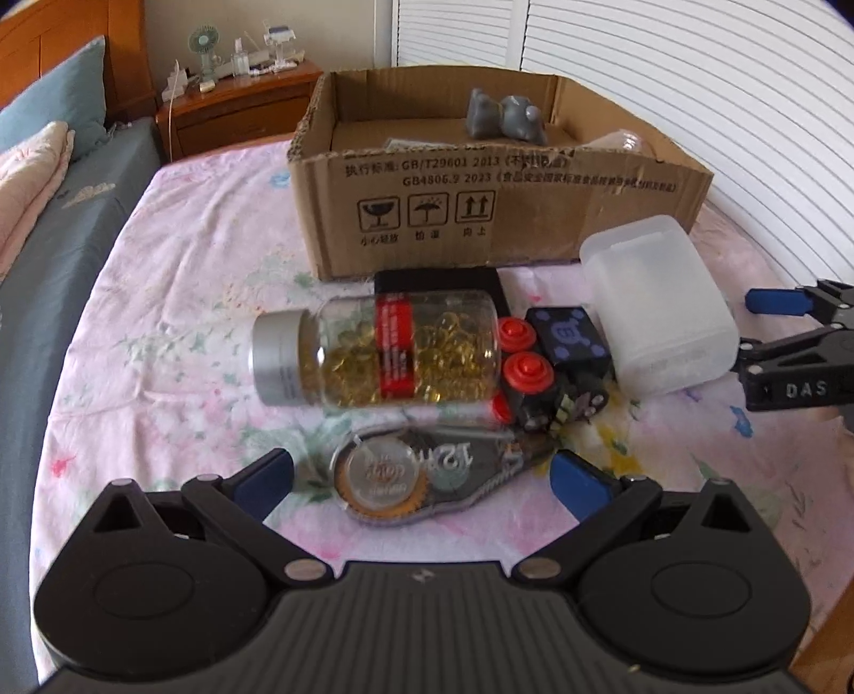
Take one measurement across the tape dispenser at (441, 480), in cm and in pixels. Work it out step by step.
True span ≈ 3.4 cm
Edge pixels: (441, 425), (441, 513)
Apparent span = 513 - 425 = 88 px
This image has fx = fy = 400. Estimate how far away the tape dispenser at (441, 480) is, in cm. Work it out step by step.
Depth = focal length * true span / apparent span = 400 * 3.4 / 88 = 15.5 cm
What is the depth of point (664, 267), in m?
0.16
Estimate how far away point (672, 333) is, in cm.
15.0
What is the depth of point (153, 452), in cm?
14.9
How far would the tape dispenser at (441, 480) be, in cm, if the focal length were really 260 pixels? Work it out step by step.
Depth = focal length * true span / apparent span = 260 * 3.4 / 88 = 10.0 cm
